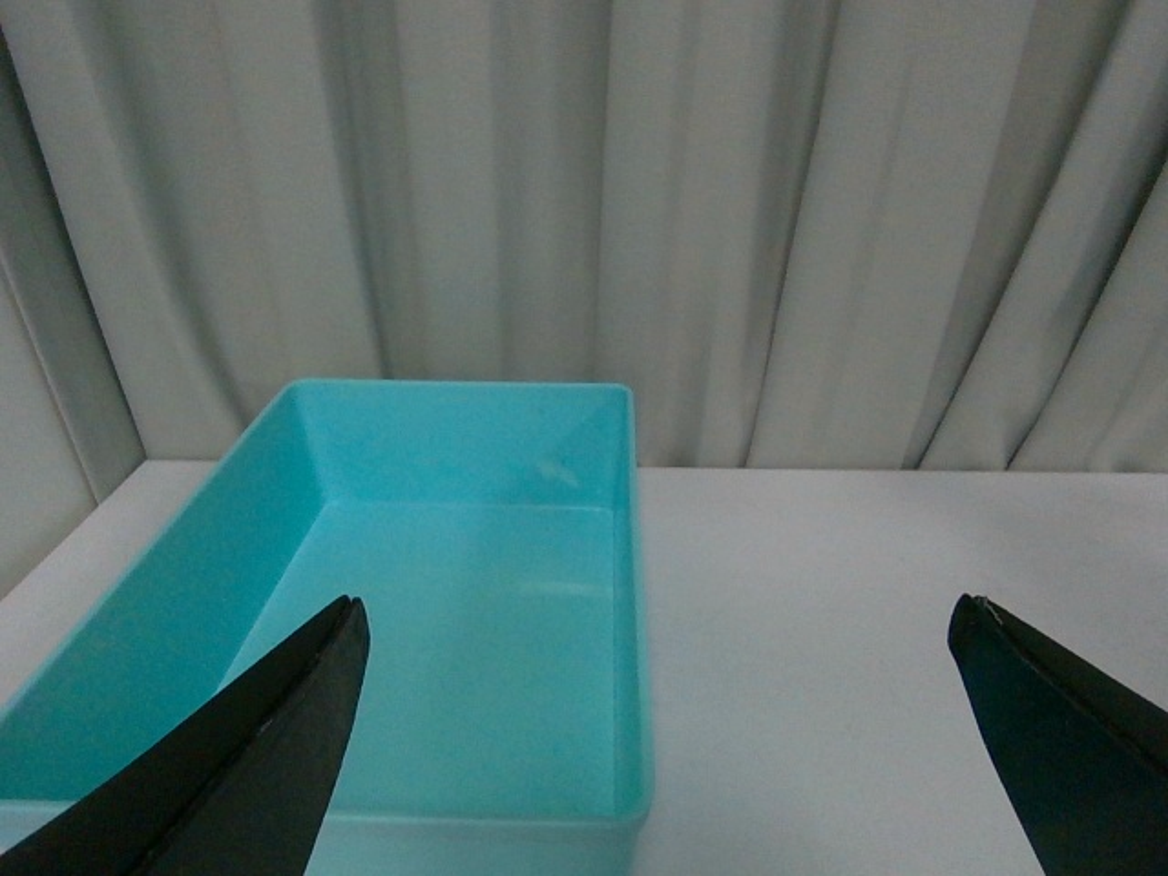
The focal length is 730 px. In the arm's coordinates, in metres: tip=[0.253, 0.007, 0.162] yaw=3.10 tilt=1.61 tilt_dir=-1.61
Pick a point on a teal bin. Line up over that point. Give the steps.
Teal bin: at (458, 623)
Spot straight below the gripper: below the image
Offset right in the image ≈ -0.079 m
Offset up in the image ≈ 0.265 m
Image right, in the arm's axes = (cos(yaw), sin(yaw)) = (cos(3.10), sin(3.10)) = (-0.999, 0.042)
Image up, in the arm's axes = (-sin(yaw), cos(yaw)) = (-0.042, -0.999)
Move = offset right * image right + offset up * image up = -0.079 * (-0.999, 0.042) + 0.265 * (-0.042, -0.999) = (0.068, -0.268) m
Target = tip + move = (0.253, 0.007) + (0.068, -0.268) = (0.321, -0.261) m
Length of the move = sqrt(0.068^2 + (-0.268)^2) = 0.276 m
Lined up before the move (within 0.02 m)? 0.276 >= 0.02, so no
